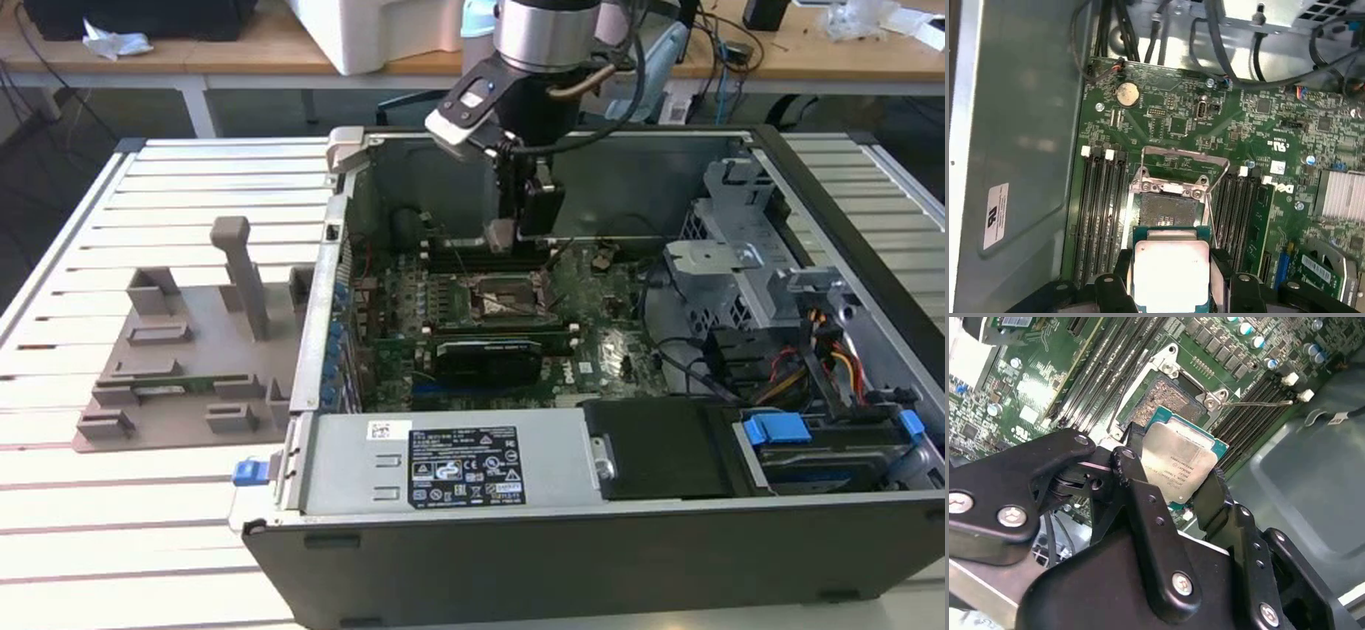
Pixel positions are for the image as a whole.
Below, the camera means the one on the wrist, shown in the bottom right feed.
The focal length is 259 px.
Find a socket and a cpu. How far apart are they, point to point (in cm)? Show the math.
Socket: pixel (1167, 400), depth ≈ 21.8 cm
Cpu: pixel (1178, 462), depth ≈ 14.7 cm
Offset across the image ≈ 5.5 cm
Depth offset = 21.8 − 14.7 = 7.1 cm
Straight-line distance = √(offset across the image² + depth offset²) = √(5.5² + 7.1²) = 9.0 cm
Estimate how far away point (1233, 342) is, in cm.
20.1
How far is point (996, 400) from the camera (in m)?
0.214
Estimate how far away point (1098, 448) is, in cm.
11.8
